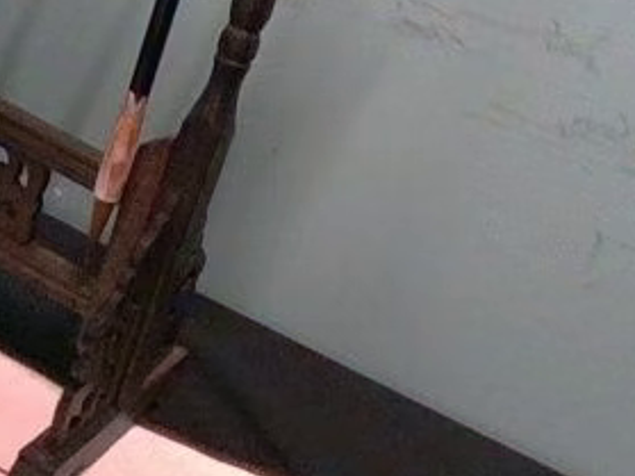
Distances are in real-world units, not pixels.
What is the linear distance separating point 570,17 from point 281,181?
0.147 m

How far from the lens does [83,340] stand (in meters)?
0.302

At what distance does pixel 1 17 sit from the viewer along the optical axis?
0.439m

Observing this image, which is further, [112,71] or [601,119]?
[112,71]

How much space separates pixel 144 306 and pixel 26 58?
200 millimetres

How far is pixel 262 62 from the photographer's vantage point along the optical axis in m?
0.407

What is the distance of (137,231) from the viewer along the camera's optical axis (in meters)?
0.296

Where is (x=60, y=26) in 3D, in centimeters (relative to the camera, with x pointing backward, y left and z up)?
(-43.3, 12.4, 10.3)

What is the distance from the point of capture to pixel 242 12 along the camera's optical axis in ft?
0.866

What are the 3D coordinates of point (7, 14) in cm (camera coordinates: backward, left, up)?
(-43.8, 15.2, 11.0)

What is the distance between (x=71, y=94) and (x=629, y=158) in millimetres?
264

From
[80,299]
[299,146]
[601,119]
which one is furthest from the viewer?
[299,146]

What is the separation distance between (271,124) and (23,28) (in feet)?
0.443

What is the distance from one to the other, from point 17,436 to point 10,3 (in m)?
0.222

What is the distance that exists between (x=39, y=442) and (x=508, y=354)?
220mm

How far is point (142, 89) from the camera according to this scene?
10.82 inches

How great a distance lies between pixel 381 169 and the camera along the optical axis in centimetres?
40.8

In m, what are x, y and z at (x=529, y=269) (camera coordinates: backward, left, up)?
(-0.405, -0.095, -0.014)

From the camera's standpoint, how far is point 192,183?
0.286 m

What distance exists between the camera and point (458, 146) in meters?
0.395

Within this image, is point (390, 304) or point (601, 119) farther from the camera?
point (390, 304)

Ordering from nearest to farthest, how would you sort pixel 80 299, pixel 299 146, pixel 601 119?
pixel 80 299 → pixel 601 119 → pixel 299 146
